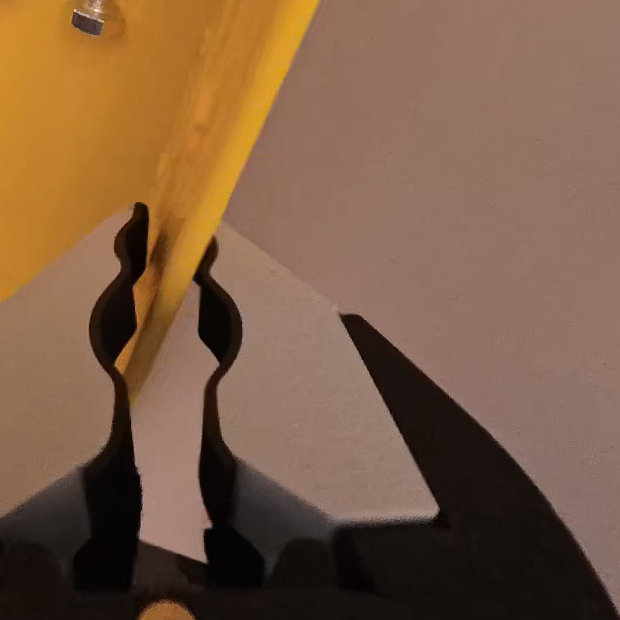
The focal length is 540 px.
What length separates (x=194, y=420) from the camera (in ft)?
0.955

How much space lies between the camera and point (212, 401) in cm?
7.9

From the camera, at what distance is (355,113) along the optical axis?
18.6 cm

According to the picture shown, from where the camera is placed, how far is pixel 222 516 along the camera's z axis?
0.080 metres

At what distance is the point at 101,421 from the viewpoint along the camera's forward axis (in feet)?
0.236

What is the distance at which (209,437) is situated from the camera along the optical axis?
7.4 cm

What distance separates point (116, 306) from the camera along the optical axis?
0.314ft

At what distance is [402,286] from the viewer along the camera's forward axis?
235 millimetres

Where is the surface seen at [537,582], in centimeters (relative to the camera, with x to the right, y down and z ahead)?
(2.2, 2.8, 6.8)

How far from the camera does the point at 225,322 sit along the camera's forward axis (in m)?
0.099
